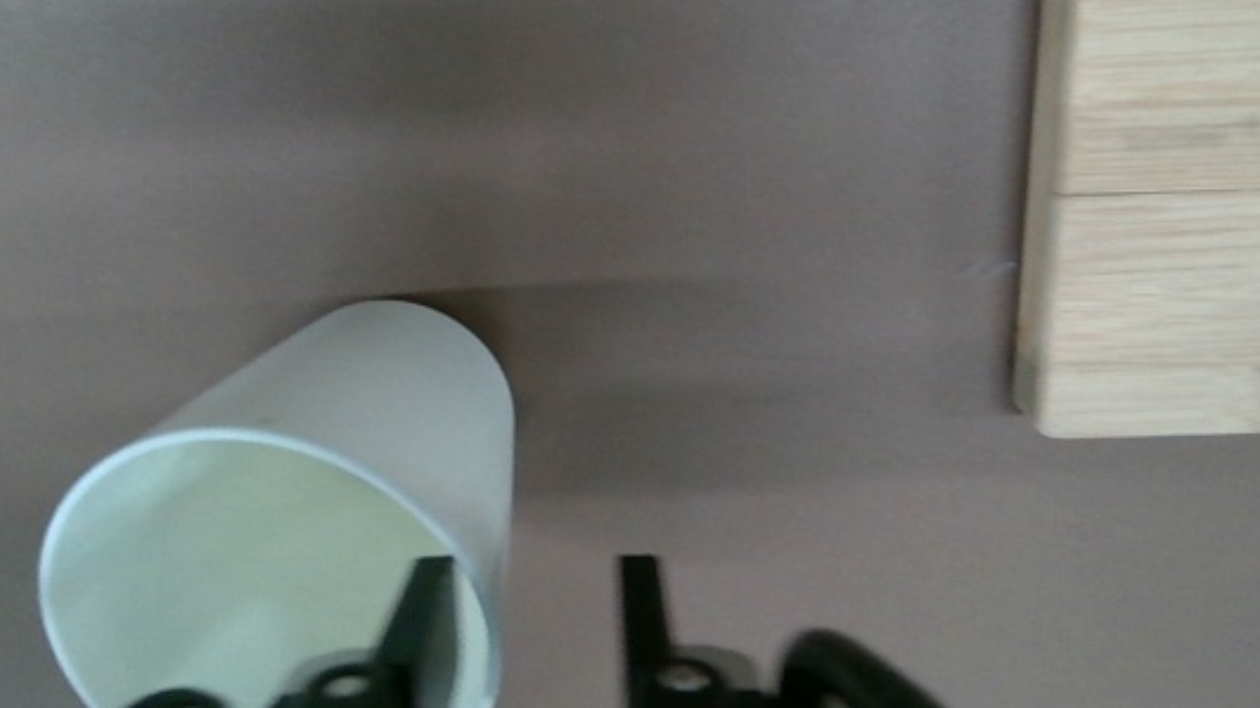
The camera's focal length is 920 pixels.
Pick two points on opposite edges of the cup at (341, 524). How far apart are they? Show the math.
Physical size ≈ 6.7 cm
Opposite edges: (82, 480), (505, 552)
Apparent size = √((505 − 82)² + (552 − 480)²) = 429 px
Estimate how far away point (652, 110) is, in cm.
19.4
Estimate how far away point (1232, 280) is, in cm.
18.2
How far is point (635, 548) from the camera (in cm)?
23.0
